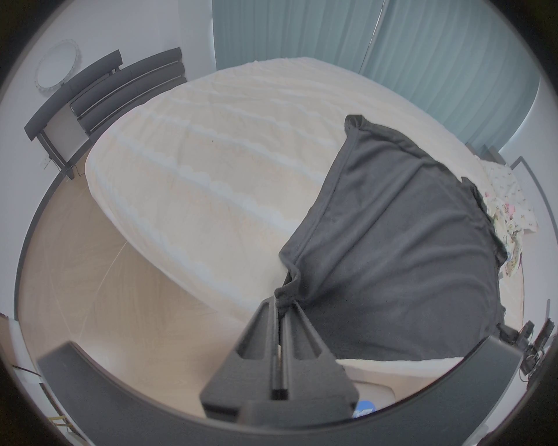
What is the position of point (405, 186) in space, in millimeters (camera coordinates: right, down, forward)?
(189, -54, 180)

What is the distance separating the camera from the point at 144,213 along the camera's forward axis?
0.130 m

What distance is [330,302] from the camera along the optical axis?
0.359 feet

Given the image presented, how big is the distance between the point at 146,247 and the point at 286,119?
10.94 inches

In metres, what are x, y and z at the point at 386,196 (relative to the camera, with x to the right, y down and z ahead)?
(0.136, -0.033, 0.163)

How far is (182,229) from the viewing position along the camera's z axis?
0.128 metres

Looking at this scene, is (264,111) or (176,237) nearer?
(176,237)

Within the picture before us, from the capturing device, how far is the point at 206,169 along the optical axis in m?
0.157

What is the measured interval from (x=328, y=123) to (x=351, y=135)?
0.168 ft

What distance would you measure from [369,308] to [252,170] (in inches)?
7.15

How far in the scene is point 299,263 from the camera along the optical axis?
0.122 m

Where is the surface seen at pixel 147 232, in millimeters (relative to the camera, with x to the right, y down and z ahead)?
(-135, 9, 126)

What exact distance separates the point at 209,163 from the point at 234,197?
6.0cm

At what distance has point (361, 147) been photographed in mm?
199

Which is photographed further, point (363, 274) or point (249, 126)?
point (249, 126)

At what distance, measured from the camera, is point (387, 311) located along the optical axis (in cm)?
10.8

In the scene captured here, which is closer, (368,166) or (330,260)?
(330,260)

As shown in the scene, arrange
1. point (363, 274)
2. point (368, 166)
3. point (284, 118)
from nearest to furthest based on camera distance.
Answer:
point (363, 274), point (368, 166), point (284, 118)

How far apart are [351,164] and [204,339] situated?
0.617m

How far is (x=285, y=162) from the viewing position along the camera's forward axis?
0.574 ft

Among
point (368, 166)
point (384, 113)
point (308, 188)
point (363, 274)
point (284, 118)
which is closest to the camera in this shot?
point (363, 274)

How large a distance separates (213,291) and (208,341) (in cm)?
47.0

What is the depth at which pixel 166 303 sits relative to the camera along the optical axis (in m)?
0.431
